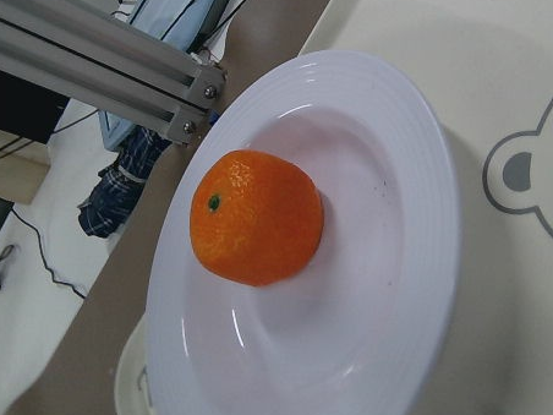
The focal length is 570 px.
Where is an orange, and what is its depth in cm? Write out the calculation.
Location: (257, 214)
Endpoints: (194, 198), (318, 239)
Size in the image = √((318 - 194)² + (239 - 198)²) = 131 px
Physical size ≈ 6.8 cm
Depth = focal length · physical size / size in the image = 570 · 6.8 / 131 = 29.6 cm
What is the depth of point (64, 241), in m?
0.867
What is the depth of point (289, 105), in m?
0.309
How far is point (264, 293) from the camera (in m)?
0.325
